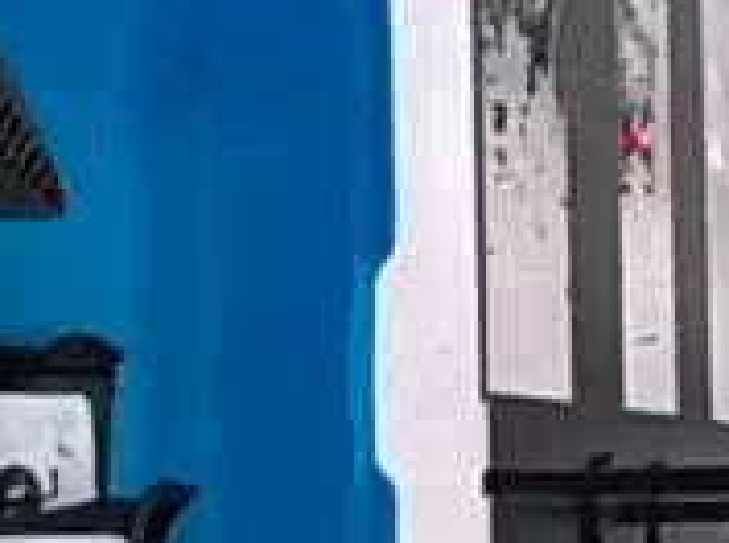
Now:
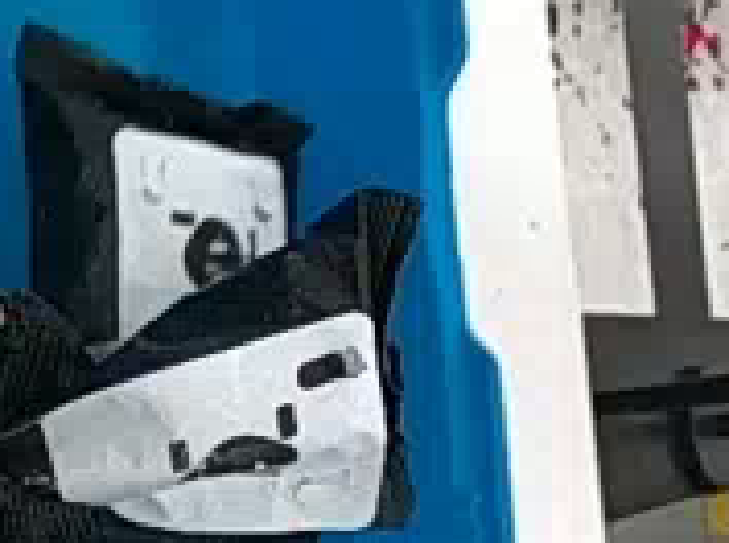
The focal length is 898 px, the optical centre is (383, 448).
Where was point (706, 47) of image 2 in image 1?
[640, 155]
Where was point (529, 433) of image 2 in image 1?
[425, 531]
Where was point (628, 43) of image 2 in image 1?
[569, 147]
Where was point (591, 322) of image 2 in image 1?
[508, 407]
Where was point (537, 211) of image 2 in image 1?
[451, 341]
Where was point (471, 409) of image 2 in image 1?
[370, 524]
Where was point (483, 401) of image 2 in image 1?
[381, 518]
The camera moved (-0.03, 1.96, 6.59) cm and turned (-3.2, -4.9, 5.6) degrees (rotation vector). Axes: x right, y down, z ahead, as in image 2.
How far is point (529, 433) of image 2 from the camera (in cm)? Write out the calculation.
Match in image 1: (425, 531)
Lens distortion: small
With the camera's turn undone = (425, 531) rotated by (3.2, 4.9, -5.6) degrees = (508, 473)
Shift in y = 473 − 433 = 40 px
Pixels from centre = 473 − 448 = 25 px
Depth = (focal length × move down − pixels from centre × move ahead) ÷ shift = (898 × 1.96 − 25 × 6.59) ÷ 40 = (1760.08 − 164.75) ÷ 40 = 1595.33 ÷ 40 = 39.9 cm
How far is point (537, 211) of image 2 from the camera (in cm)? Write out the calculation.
Match in image 1: (451, 341)
Lens distortion: small
With the camera's turn undone = (451, 341) rotated by (3.2, 4.9, -5.6) degrees = (516, 278)
Shift in y = 278 − 211 = 67 px
Pixels from centre = 278 − 448 = -170 px
Depth = (focal length × move down − pixels from centre × move ahead) ÷ shift = (898 × 1.96 − (-170) × 6.59) ÷ 67 = (1760.08 − (-1120.3)) ÷ 67 = 2880.38 ÷ 67 = 43.0 cm
